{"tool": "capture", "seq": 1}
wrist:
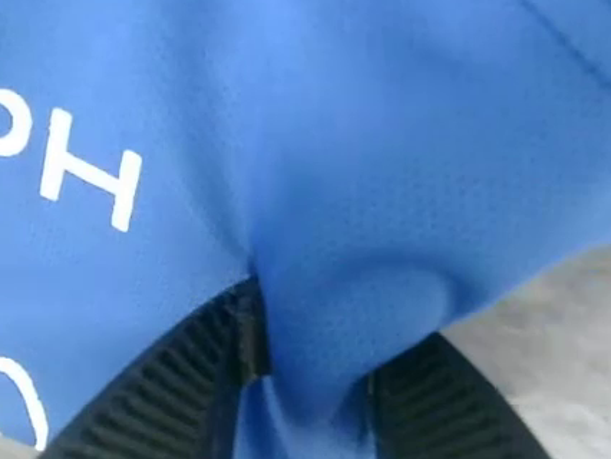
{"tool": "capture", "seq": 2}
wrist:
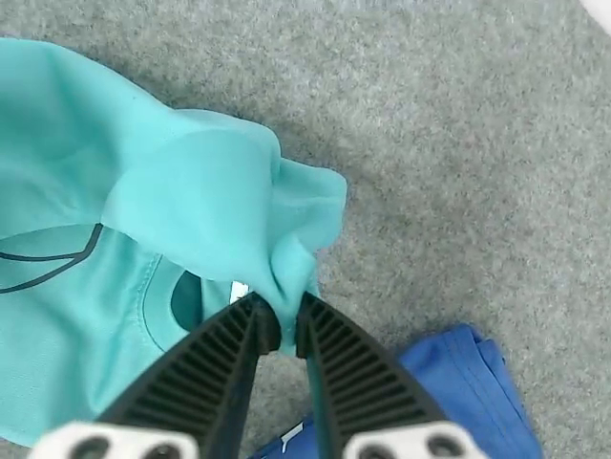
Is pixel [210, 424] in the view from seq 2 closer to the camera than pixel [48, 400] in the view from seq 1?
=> yep
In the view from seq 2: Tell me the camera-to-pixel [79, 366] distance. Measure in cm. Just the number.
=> 20.4
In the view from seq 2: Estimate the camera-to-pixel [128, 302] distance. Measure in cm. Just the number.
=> 21.1
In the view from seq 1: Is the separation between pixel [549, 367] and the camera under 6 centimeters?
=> nope
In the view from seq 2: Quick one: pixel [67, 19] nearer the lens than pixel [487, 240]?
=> yep
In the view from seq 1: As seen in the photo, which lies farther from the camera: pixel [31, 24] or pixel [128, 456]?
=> pixel [31, 24]
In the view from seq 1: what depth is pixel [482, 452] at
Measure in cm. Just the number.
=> 8.8
